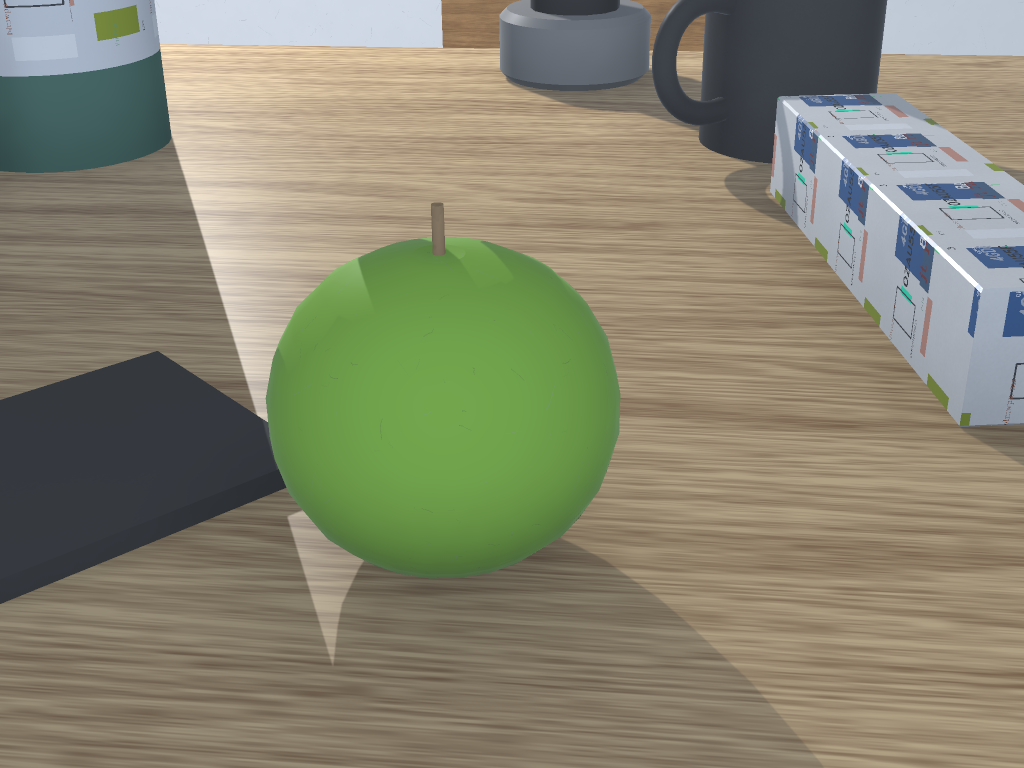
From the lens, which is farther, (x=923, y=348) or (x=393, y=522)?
(x=923, y=348)

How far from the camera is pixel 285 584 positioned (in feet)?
0.898

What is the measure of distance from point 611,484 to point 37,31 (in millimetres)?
337

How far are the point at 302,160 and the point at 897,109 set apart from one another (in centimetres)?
24.3

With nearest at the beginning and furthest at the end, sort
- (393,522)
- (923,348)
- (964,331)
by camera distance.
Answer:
(393,522)
(964,331)
(923,348)

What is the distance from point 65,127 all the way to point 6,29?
0.043 metres

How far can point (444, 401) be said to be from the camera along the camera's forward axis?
23.7 centimetres

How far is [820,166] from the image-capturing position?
43.9 centimetres

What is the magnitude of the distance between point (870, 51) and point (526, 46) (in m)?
0.188

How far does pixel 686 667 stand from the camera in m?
0.248

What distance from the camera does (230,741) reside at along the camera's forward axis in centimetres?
23.1

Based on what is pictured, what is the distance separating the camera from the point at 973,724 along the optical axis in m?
0.233

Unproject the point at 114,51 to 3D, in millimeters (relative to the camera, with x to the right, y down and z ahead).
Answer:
(-163, -136, 533)

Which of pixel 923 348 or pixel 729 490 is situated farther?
pixel 923 348

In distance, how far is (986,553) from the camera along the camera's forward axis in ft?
0.923

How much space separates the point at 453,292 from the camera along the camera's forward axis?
245 millimetres

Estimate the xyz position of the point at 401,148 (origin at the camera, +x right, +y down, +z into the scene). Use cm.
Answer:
(-4.8, -10.3, 56.7)

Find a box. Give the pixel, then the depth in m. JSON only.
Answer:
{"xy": [914, 240], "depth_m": 0.357}
